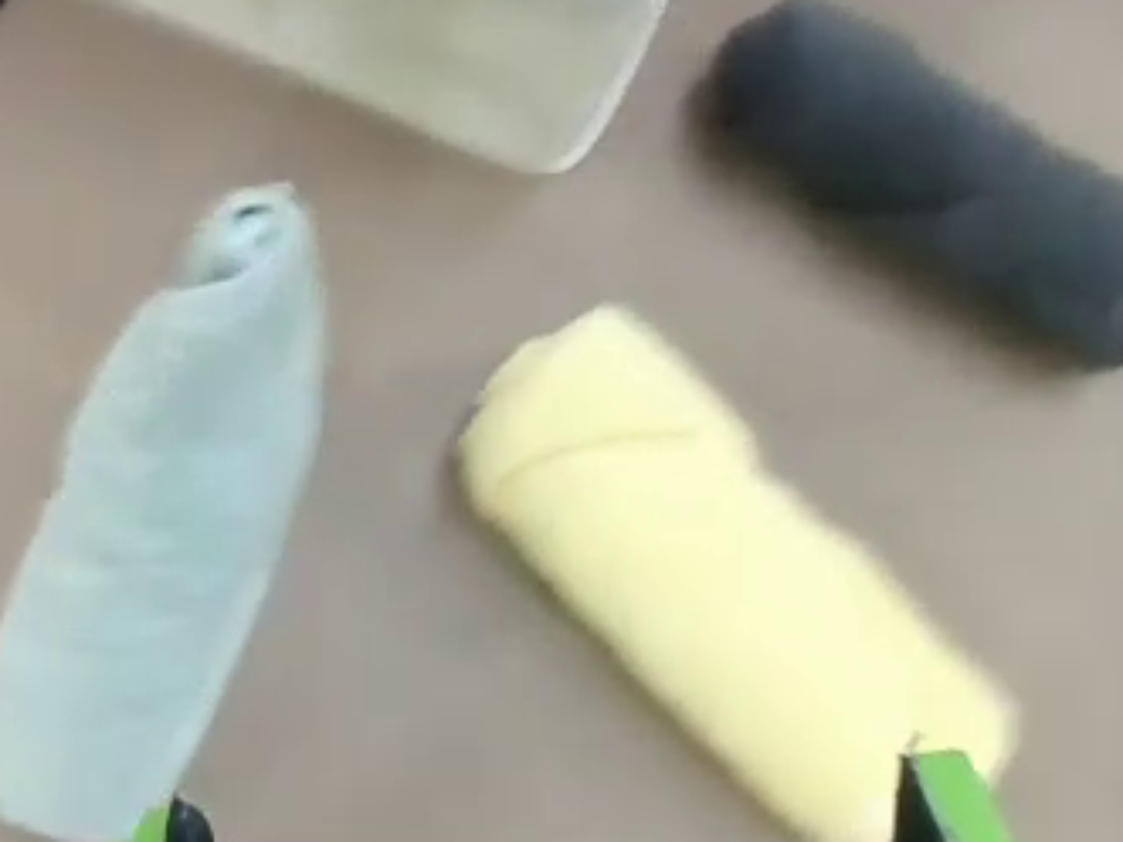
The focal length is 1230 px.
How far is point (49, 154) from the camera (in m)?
0.466
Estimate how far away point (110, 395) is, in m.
0.296
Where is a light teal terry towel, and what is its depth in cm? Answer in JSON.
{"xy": [195, 436], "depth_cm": 28.8}
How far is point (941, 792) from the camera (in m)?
0.122
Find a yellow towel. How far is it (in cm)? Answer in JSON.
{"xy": [608, 463], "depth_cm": 39.7}
